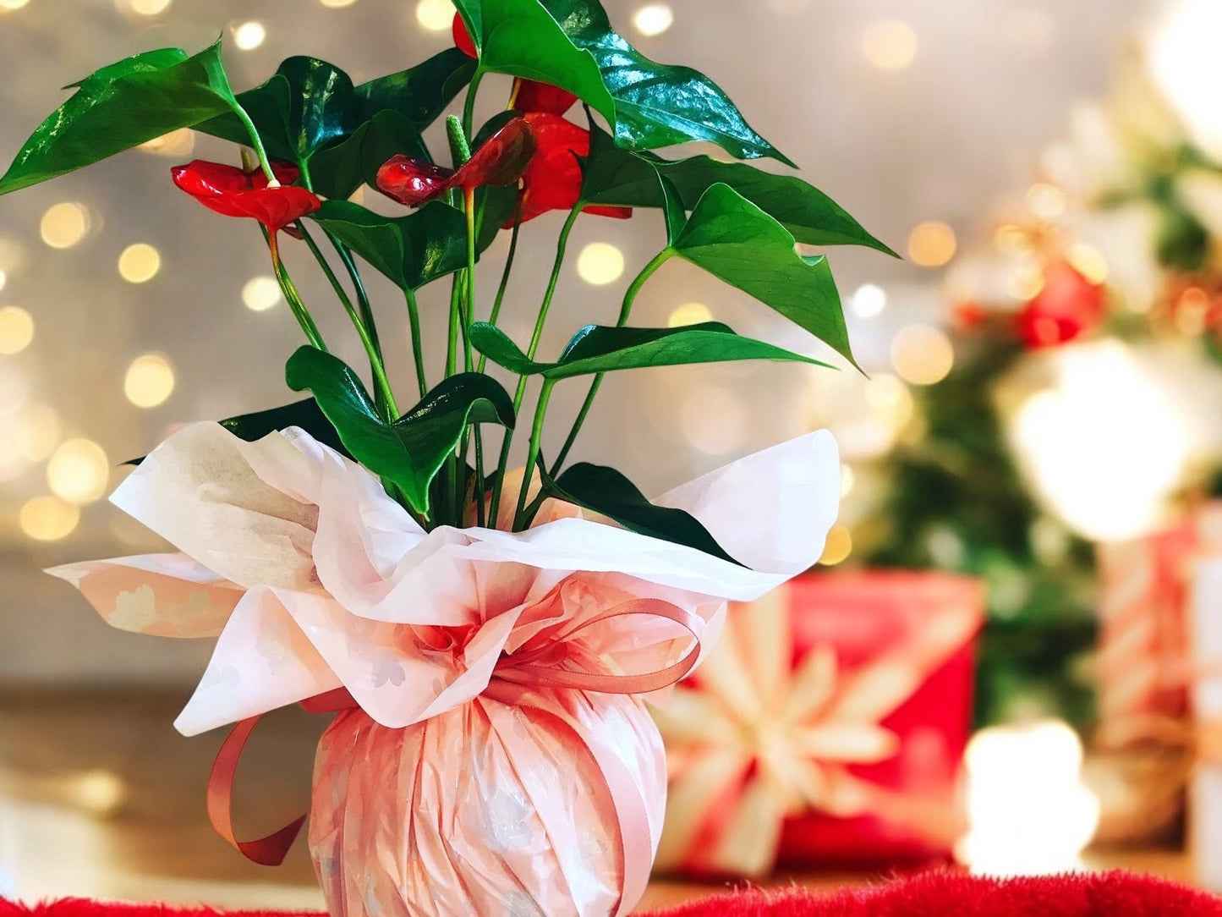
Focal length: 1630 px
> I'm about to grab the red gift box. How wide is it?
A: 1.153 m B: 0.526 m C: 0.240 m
C
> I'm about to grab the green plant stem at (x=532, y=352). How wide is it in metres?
0.004 m
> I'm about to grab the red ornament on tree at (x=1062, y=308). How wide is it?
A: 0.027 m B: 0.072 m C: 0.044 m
B
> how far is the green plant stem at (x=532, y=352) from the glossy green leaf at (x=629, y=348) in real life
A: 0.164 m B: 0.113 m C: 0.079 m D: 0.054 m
B
